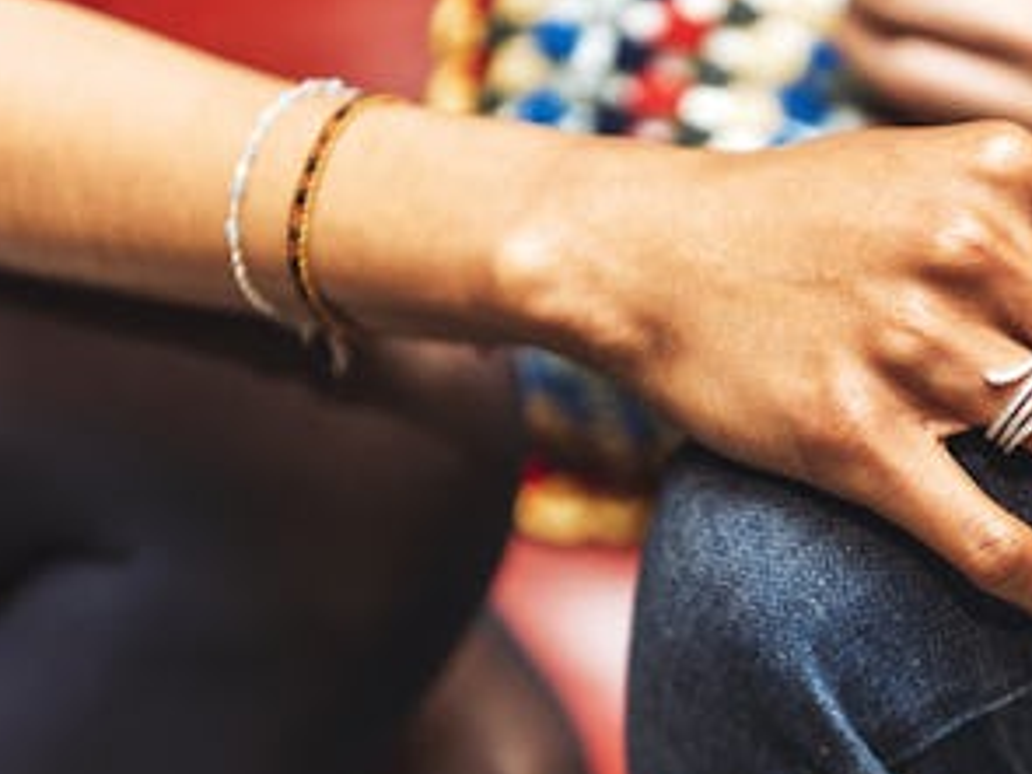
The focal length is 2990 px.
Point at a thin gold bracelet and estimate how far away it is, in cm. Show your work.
Pixel: (302, 236)
Edge pixels: (330, 113), (330, 369)
Span in pixels = 369 − 113 = 256 px
Physical span ≈ 5.7 cm
Depth = focal length × physical span / span in pixels = 2990 × 5.7 / 256 = 66.6 cm
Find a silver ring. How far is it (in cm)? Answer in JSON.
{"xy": [1030, 397], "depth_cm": 59.9}
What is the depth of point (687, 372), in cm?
62.1
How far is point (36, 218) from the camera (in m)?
0.664
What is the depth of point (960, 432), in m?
0.612
